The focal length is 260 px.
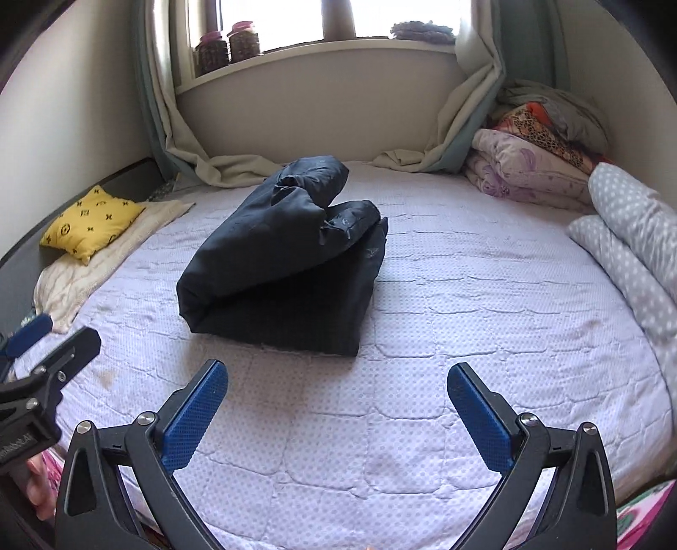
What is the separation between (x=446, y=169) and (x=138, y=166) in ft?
4.493

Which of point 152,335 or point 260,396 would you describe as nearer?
point 260,396

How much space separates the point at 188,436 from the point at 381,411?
19.5 cm

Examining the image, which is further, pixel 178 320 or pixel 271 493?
pixel 178 320

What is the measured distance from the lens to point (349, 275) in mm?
289

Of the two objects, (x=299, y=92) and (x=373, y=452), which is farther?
(x=299, y=92)

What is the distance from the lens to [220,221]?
66.1cm

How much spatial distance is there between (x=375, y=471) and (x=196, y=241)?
63.0 cm

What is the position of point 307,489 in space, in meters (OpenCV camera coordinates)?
(-0.024, 0.171, 0.175)

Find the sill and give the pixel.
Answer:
(324,48)

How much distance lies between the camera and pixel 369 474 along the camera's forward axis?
0.181 m

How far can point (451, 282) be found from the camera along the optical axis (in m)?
0.363

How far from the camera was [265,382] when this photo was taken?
0.270 metres

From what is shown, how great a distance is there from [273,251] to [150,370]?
0.253 m

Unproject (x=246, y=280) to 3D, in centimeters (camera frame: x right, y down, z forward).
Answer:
(-9.5, -1.0, 26.9)

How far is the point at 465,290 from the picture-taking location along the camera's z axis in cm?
34.6

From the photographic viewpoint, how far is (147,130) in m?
0.850

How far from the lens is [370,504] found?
6.23 inches
